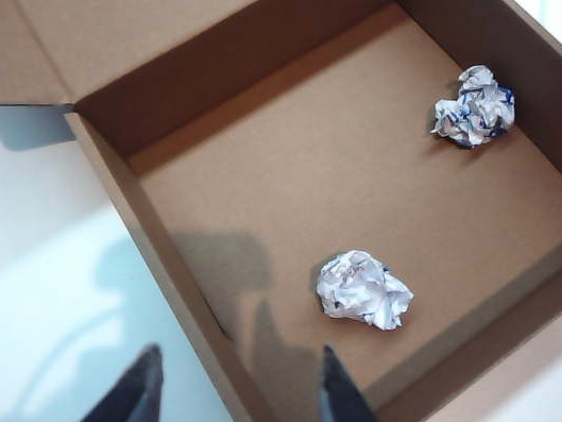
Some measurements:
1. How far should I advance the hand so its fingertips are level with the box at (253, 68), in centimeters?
20.5 cm.
